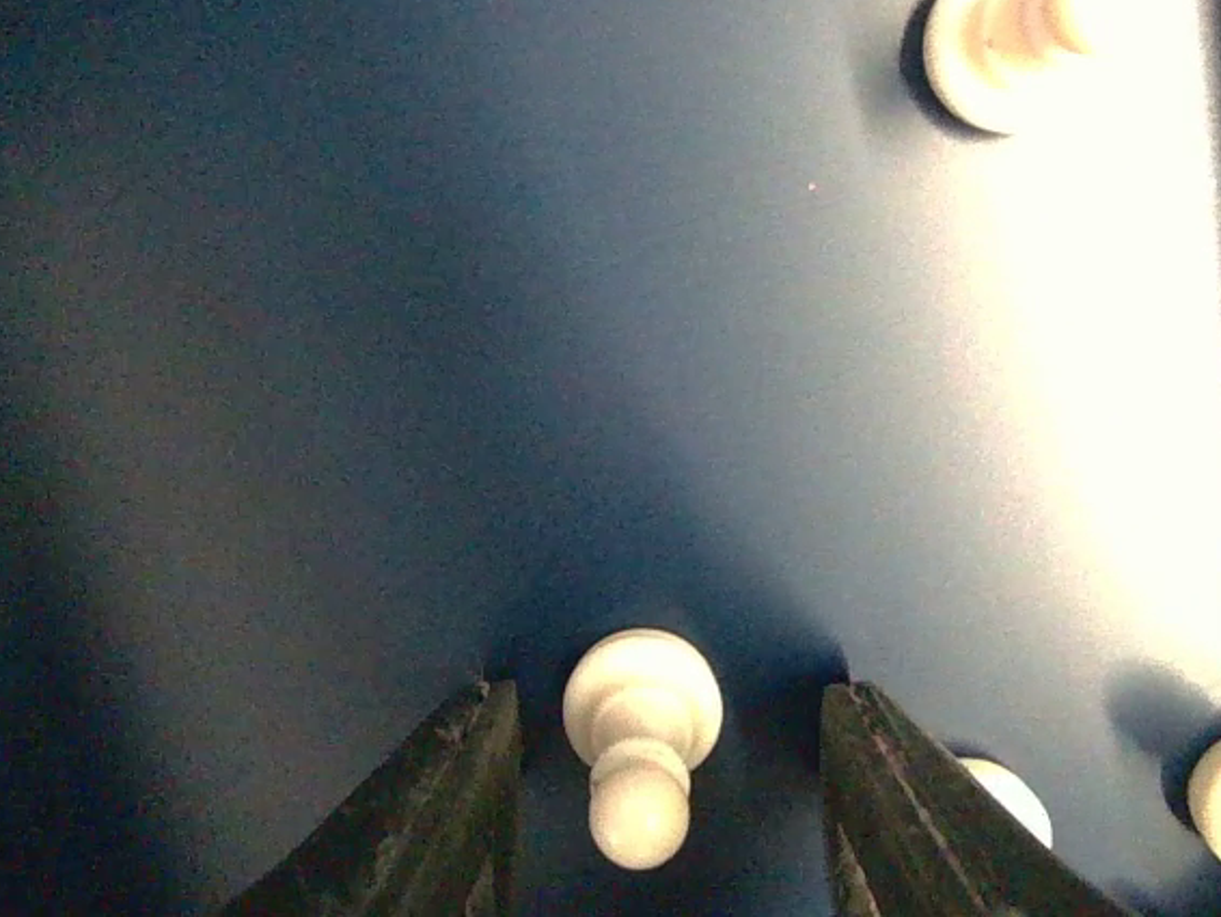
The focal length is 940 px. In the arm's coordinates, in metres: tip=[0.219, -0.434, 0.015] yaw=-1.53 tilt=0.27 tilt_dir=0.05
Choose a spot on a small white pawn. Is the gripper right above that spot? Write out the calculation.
Small white pawn: pixel (643, 700)
Where the gripper would land: (669, 734)
Offset right in the image ~ -0.002 m
Offset up in the image ~ 0.007 m
Image right, in the arm's axes = (cos(yaw), sin(yaw)) = (cos(-1.53), sin(-1.53)) = (0.041, -0.999)
Image up, in the arm's axes = (-sin(yaw), cos(yaw)) = (0.999, 0.041)
Move = offset right * image right + offset up * image up = -0.002 * (0.041, -0.999) + 0.007 * (0.999, 0.041) = (0.007, 0.002) m
New position = tip + move = (0.219, -0.434) + (0.007, 0.002) = (0.226, -0.432) m
Length of the move = sqrt(0.007**2 + 0.002**2) = 0.007 m
Lined up (within 0.02 m)? 0.007 < 0.02, so yes
